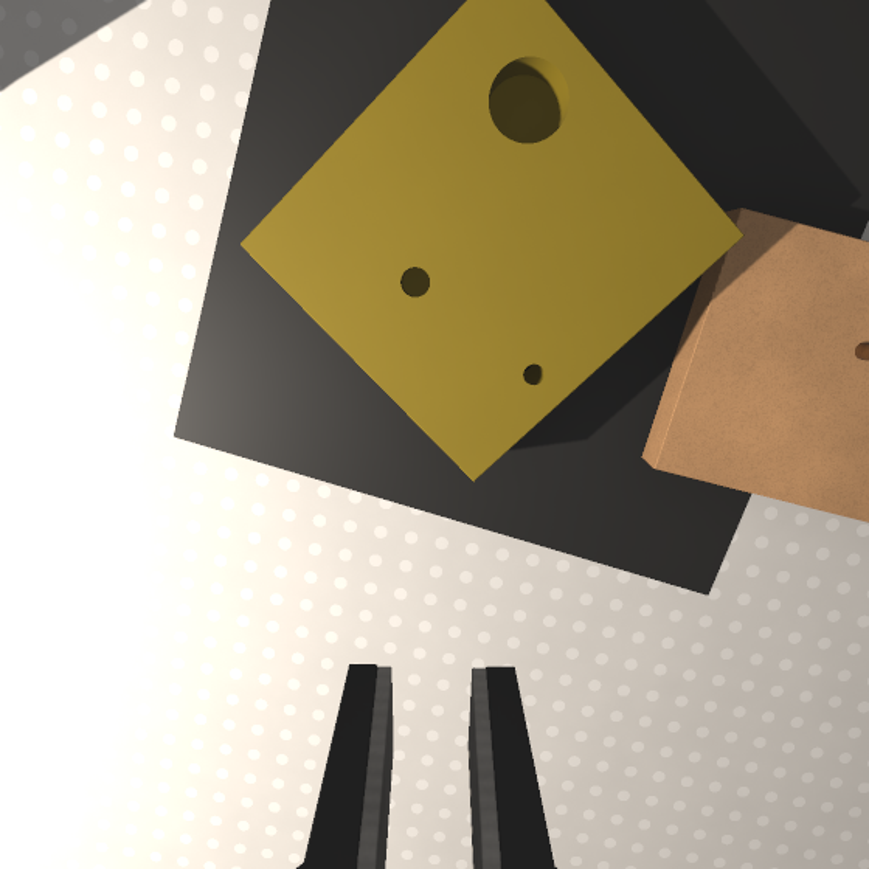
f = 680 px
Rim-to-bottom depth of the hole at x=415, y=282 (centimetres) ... 1.4 cm
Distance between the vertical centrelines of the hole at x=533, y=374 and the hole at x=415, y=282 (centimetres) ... 7.6 cm
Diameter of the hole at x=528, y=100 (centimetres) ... 3.8 cm
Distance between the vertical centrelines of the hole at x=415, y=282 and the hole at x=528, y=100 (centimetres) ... 9.9 cm
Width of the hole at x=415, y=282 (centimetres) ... 1.5 cm
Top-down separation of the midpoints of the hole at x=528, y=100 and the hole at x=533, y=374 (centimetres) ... 12.9 cm
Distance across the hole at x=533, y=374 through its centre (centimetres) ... 1.1 cm
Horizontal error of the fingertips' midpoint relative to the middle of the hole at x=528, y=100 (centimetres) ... 16.4 cm
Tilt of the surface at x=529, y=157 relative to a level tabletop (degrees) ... 0 degrees
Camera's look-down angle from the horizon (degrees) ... 77 degrees
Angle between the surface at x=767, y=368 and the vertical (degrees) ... 90 degrees
